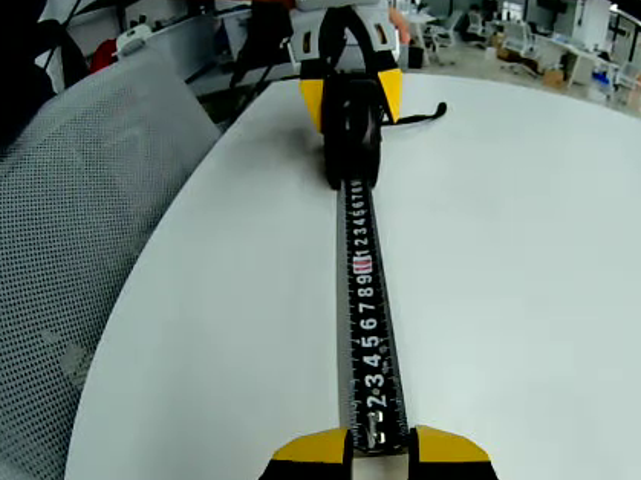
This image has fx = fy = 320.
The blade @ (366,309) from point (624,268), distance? 8.1 inches
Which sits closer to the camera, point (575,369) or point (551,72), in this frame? point (575,369)
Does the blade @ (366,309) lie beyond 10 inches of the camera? nope
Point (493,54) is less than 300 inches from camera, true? yep
